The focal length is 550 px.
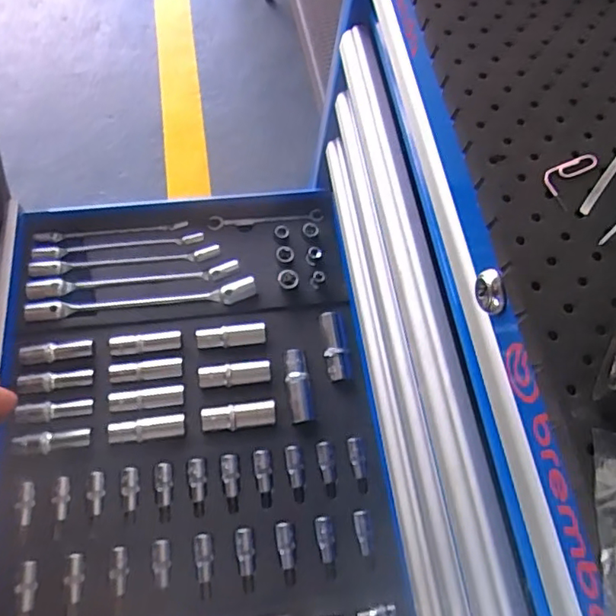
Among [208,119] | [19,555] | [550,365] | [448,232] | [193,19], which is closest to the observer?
[550,365]

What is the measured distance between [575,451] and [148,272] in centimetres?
53.3

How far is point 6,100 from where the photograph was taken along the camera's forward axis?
153.9 cm

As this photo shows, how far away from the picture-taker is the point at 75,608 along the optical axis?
0.531 meters

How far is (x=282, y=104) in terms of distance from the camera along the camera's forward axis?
1.537 m

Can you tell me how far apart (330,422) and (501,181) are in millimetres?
408

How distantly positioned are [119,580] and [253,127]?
121.8 centimetres

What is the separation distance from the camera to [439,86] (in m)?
0.293

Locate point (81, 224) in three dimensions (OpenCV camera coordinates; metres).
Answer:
(-0.284, -0.106, 0.676)

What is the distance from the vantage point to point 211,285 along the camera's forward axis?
65.9cm

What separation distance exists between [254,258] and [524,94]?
0.432m

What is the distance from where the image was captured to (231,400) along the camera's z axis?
0.613 m

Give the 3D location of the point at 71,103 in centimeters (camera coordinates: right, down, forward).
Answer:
(-68.5, -58.9, 150.8)

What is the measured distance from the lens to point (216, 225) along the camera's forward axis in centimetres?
69.1

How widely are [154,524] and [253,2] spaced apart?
1.612 m

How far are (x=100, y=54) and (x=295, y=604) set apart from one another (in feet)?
5.199

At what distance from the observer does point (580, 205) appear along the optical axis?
0.841 feet

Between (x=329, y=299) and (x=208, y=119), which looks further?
(x=208, y=119)

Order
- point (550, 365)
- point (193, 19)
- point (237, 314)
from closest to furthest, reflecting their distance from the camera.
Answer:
1. point (550, 365)
2. point (237, 314)
3. point (193, 19)

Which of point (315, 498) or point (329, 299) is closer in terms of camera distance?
point (315, 498)

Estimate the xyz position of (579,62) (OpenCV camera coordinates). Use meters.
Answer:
(0.149, -0.135, 0.294)

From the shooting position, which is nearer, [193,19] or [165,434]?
[165,434]

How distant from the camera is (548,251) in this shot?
251 millimetres
